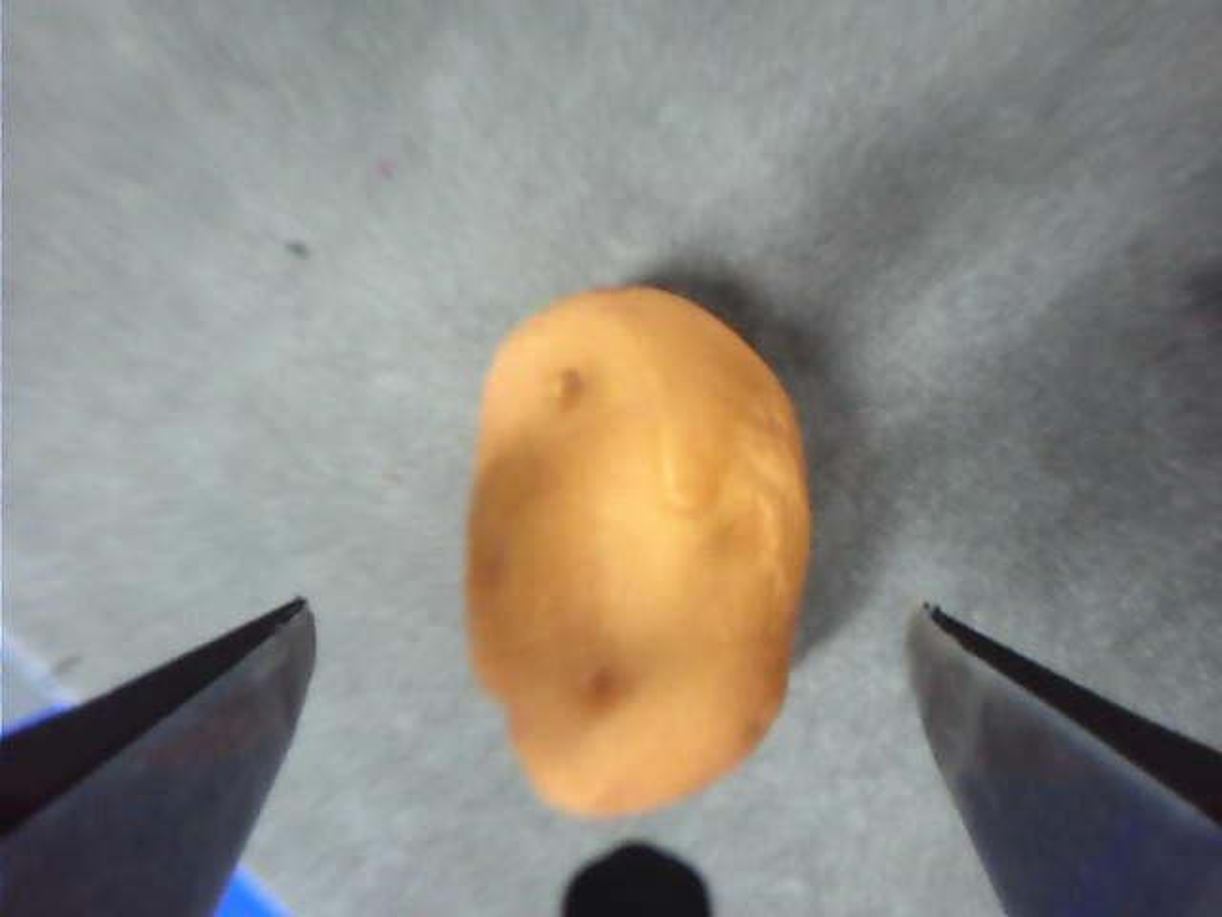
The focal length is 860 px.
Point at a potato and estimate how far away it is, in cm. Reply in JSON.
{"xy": [638, 535], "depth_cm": 12.7}
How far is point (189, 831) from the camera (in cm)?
9.6
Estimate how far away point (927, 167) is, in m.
0.168
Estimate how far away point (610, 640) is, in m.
0.128
